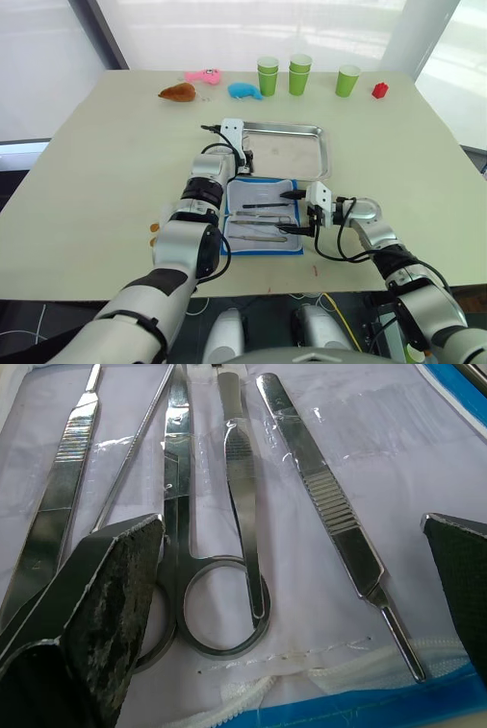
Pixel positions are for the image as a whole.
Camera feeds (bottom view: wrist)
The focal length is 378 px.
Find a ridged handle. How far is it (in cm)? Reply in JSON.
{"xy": [328, 518], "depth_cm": 10.8}
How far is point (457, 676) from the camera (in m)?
0.081
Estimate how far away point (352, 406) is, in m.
0.141
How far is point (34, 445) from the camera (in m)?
0.129
